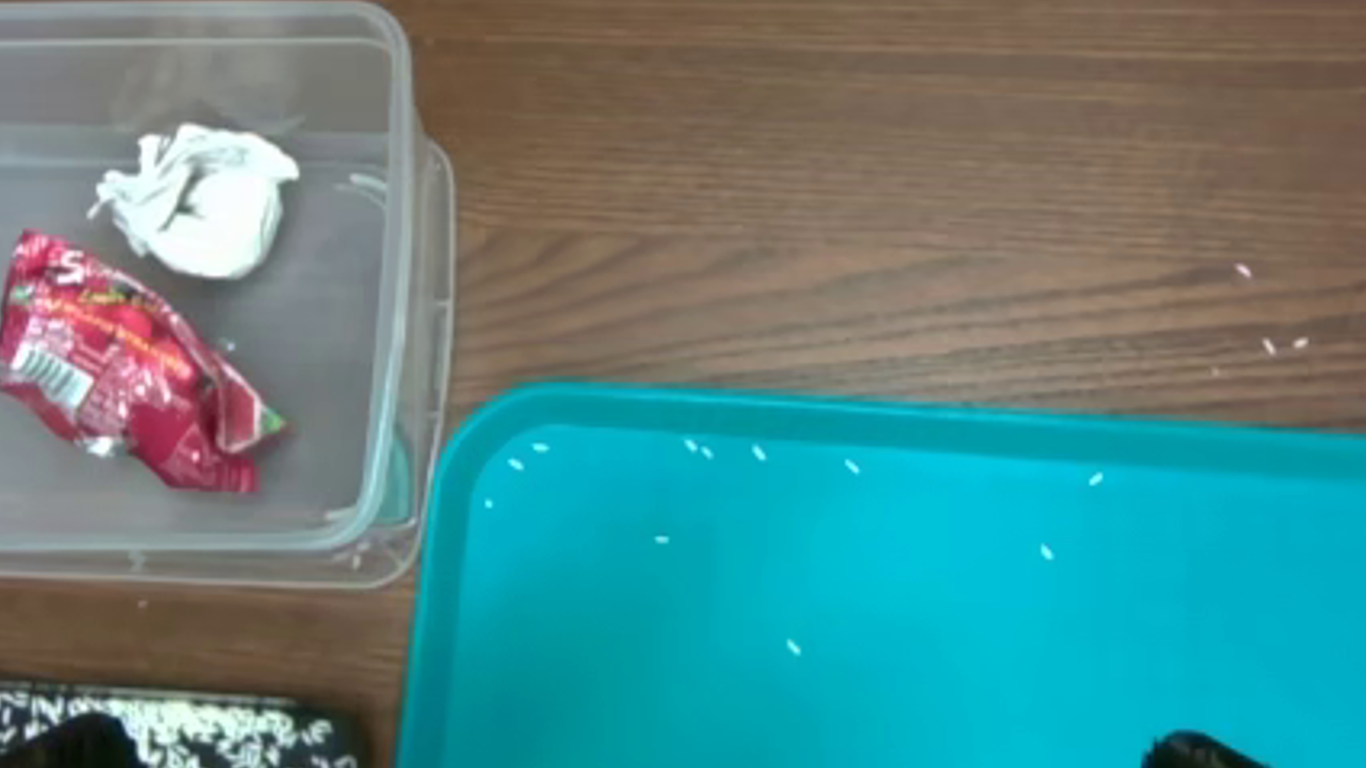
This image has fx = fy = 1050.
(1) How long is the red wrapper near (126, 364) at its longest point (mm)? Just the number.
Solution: 113
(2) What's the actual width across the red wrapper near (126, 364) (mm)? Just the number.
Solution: 64
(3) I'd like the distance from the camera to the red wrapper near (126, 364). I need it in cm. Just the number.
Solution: 40.9
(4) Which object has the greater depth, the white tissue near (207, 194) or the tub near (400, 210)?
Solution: white tissue
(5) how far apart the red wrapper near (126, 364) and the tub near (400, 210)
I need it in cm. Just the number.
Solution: 15.2
